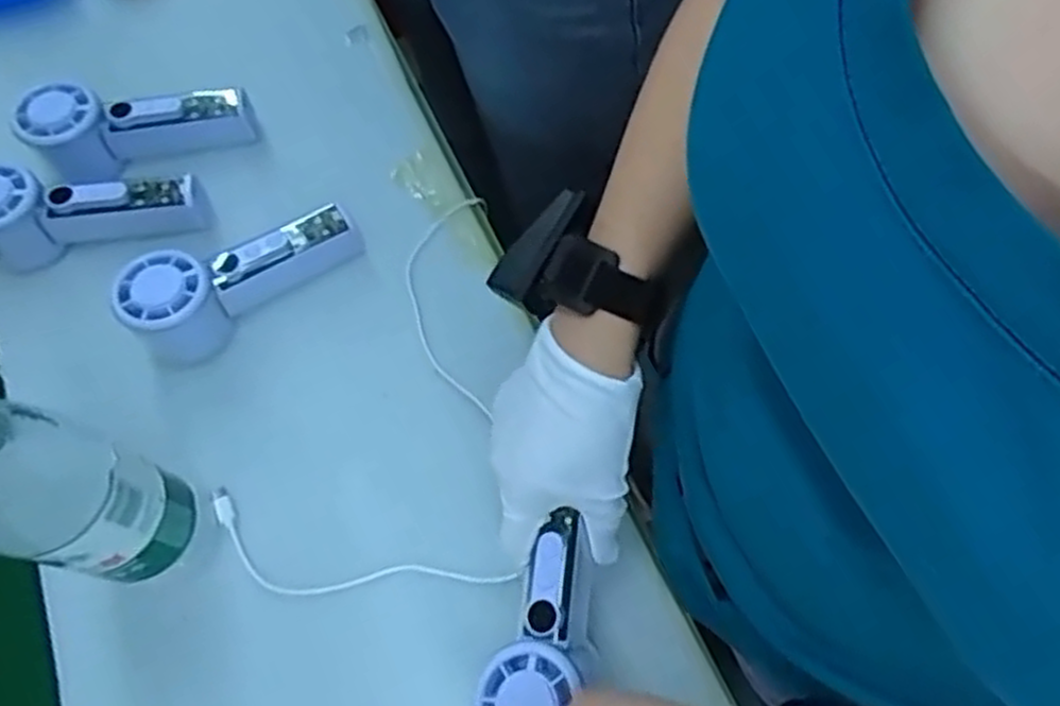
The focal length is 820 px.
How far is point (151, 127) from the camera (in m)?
0.580
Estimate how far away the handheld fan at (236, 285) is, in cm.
54.9
